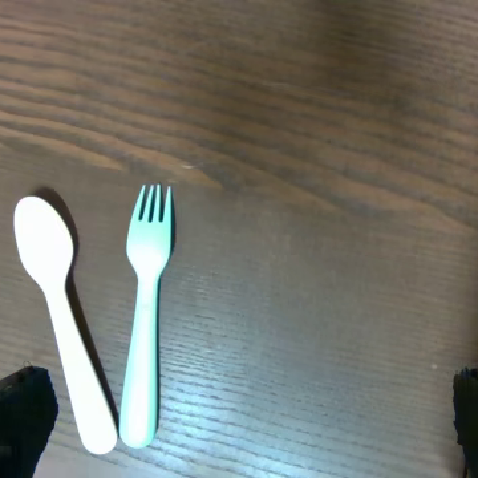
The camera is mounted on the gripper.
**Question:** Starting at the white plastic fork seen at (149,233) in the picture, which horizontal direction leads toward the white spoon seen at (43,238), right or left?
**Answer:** left

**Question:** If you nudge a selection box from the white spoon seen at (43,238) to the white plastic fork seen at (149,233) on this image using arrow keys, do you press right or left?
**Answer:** right

